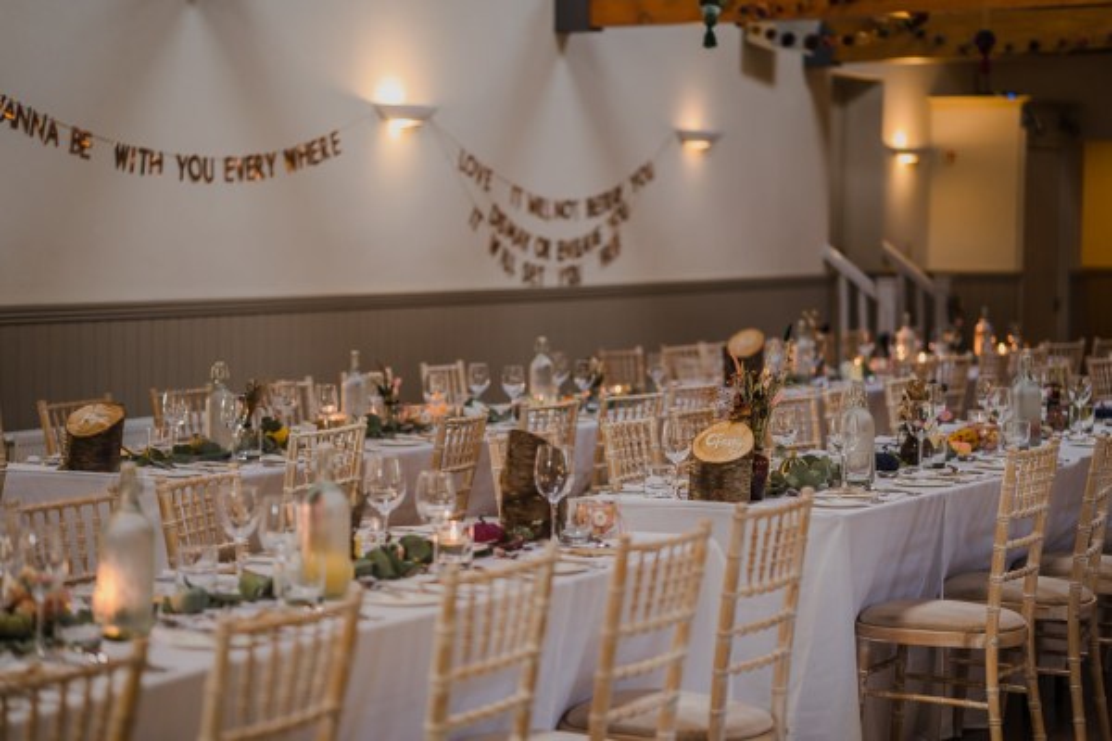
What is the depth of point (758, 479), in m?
5.81
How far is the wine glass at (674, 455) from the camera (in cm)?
588.7
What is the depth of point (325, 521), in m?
4.14
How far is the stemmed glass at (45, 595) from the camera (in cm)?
376.6
